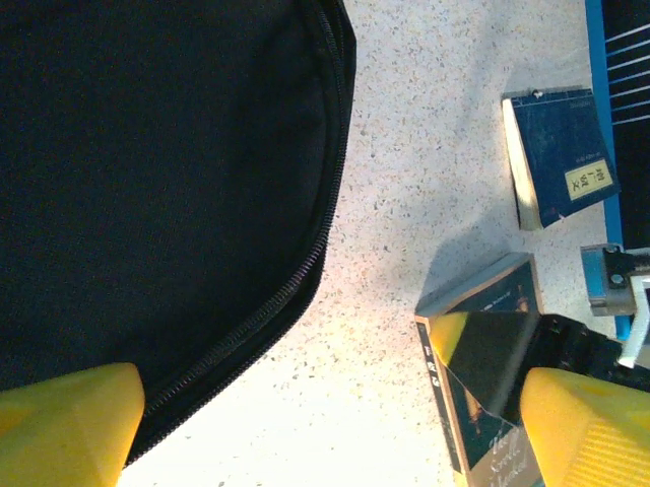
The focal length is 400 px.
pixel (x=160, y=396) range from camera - 16.6 centimetres
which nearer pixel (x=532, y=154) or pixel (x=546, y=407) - pixel (x=546, y=407)
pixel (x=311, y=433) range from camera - 25.4 centimetres
